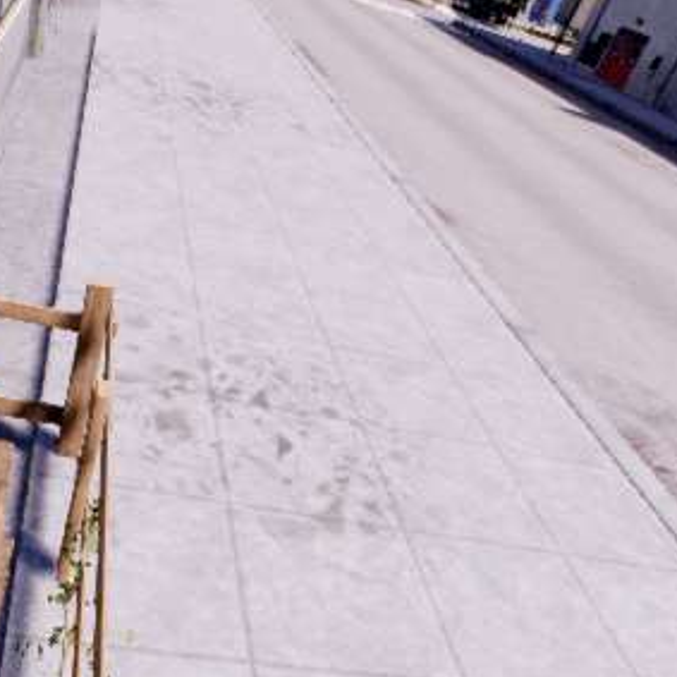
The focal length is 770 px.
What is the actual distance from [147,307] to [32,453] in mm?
2267

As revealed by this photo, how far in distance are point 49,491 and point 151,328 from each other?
2.37 m

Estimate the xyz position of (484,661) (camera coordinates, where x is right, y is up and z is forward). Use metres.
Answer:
(0.83, -1.89, 4.40)

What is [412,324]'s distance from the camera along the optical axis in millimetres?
8467

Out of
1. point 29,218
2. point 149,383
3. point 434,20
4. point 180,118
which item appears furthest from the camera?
point 434,20

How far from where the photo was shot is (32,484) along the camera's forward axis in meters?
4.24

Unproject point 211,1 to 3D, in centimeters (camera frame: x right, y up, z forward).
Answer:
(-419, 1016, 2558)

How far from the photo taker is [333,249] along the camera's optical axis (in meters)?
9.64

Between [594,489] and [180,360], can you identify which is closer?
[180,360]

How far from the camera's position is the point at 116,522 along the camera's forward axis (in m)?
4.23

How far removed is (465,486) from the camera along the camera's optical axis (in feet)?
19.7

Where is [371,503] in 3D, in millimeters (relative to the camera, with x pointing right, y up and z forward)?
(212, -1176, 5367)

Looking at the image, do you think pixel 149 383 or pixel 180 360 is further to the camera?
pixel 180 360

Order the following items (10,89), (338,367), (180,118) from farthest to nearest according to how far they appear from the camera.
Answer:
(180,118) → (10,89) → (338,367)

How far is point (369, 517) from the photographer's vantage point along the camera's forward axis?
5209mm

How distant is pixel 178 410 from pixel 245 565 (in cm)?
155

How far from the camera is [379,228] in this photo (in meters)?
11.0

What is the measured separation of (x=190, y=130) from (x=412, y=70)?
58.0ft

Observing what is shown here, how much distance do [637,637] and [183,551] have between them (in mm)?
3045

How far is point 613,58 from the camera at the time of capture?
45.1 metres

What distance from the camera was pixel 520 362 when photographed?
857 centimetres

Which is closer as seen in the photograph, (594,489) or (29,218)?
(594,489)

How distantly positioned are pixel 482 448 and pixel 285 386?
5.63ft
